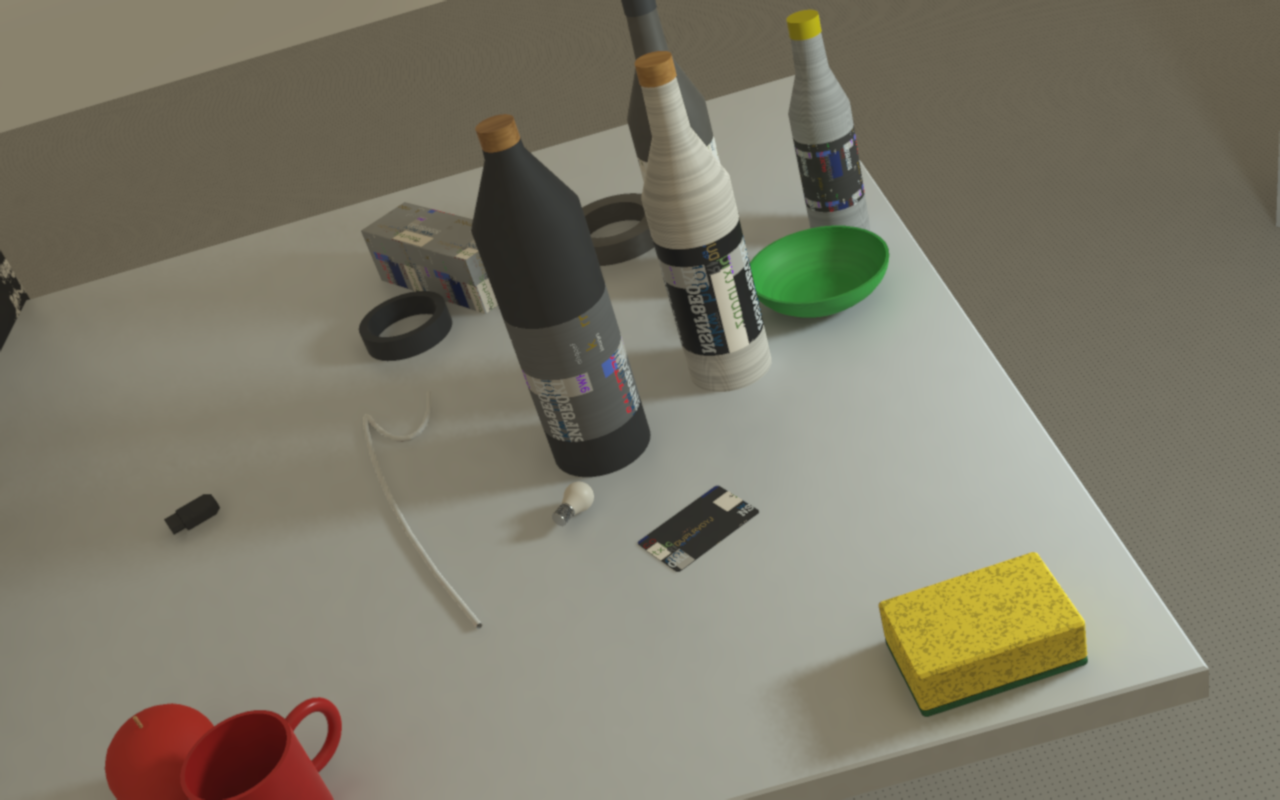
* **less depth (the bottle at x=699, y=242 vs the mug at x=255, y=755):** The mug.
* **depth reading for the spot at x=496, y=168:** 38.7 inches.
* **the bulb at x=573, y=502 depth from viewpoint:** 42.1 inches.
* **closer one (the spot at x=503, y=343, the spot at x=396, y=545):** The spot at x=396, y=545.
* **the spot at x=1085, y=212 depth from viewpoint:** 114.5 inches.
